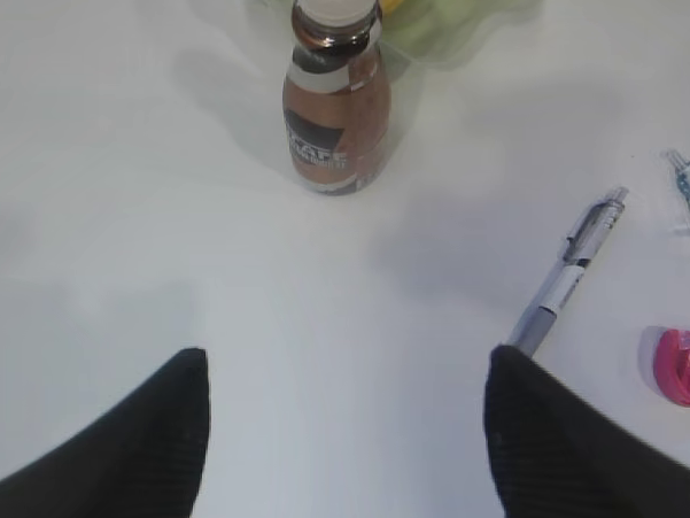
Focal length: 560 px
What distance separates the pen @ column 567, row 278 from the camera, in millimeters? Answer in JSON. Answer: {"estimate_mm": 335}
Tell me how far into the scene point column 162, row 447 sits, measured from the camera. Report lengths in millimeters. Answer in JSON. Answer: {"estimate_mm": 92}
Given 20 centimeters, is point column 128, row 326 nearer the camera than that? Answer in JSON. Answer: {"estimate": false}
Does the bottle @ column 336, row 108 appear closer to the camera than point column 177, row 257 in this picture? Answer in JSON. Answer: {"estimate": true}
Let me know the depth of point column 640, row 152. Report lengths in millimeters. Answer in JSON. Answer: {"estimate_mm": 366}
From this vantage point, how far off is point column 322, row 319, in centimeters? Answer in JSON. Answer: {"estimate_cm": 33.6}
